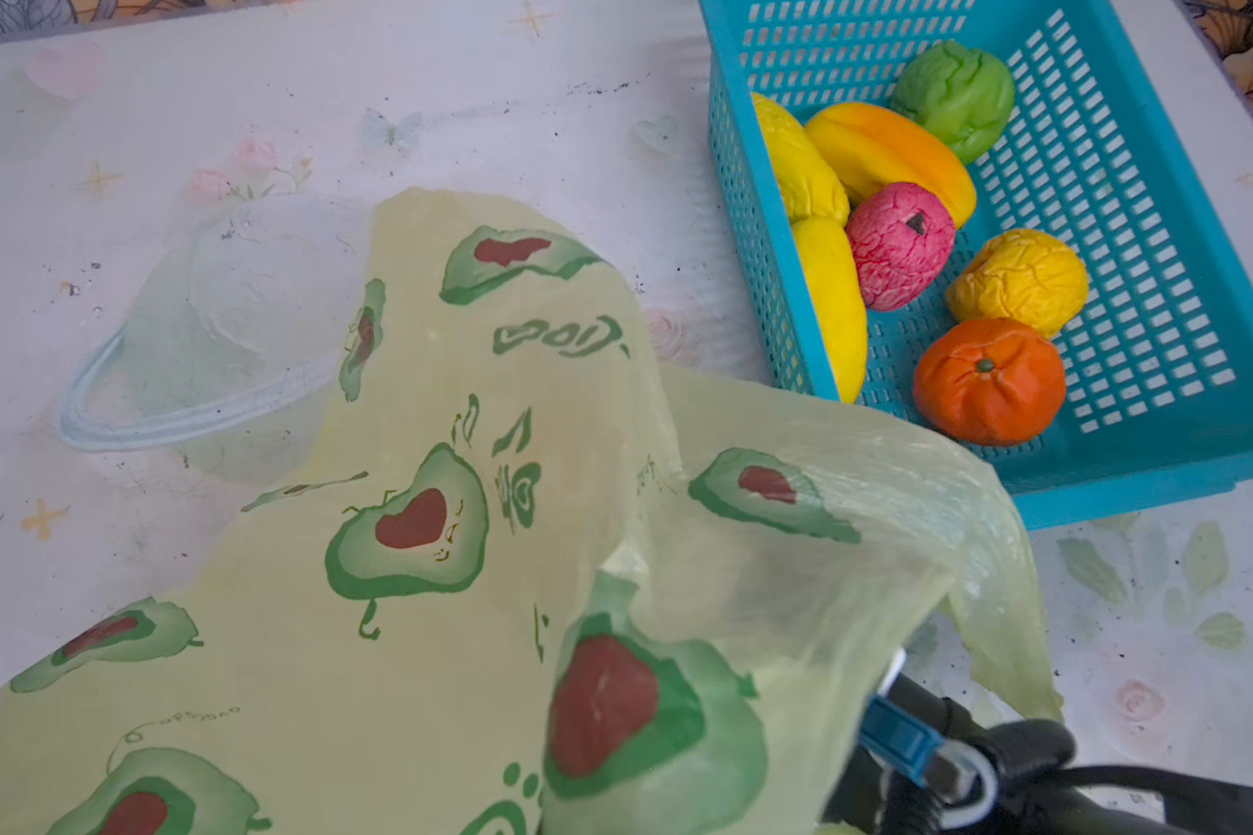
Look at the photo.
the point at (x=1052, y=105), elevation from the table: 7 cm
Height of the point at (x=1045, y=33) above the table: 8 cm
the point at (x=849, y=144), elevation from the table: 4 cm
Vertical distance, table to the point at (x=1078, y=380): 2 cm
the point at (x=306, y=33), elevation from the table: 0 cm
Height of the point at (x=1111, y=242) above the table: 7 cm
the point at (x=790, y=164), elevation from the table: 5 cm
